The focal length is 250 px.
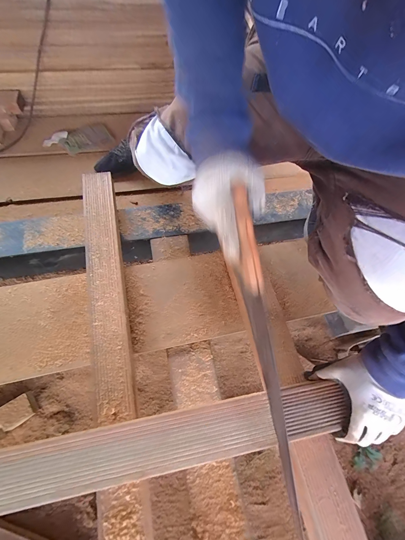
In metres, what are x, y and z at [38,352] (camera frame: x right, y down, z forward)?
(-0.310, 0.155, 0.476)

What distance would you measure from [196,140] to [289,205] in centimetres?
43.6

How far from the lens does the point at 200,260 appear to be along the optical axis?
1.908 feet

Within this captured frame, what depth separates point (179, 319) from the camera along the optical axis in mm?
523

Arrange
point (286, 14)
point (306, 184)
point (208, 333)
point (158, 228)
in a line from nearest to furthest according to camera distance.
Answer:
point (286, 14), point (208, 333), point (158, 228), point (306, 184)

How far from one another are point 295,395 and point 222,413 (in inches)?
4.60

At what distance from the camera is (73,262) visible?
735 millimetres

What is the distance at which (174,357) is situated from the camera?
500mm

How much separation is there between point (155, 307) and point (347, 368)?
0.36 metres

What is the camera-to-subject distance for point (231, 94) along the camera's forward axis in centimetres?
33.2

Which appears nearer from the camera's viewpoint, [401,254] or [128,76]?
[401,254]

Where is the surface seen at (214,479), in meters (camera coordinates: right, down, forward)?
(0.020, 0.349, 0.421)

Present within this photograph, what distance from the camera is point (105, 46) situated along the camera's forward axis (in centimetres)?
81.3

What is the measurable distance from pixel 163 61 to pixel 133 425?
1080 millimetres

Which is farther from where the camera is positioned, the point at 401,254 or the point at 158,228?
the point at 158,228

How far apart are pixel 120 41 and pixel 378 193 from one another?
955mm

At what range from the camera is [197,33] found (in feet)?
0.99

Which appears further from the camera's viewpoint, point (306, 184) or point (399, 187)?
point (306, 184)

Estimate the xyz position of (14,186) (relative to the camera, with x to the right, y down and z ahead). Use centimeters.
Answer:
(-57.2, -25.4, 76.6)

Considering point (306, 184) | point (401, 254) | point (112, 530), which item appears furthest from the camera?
point (306, 184)

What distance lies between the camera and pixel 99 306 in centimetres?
47.9

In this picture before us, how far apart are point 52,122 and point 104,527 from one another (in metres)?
1.11

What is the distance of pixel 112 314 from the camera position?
1.555 feet
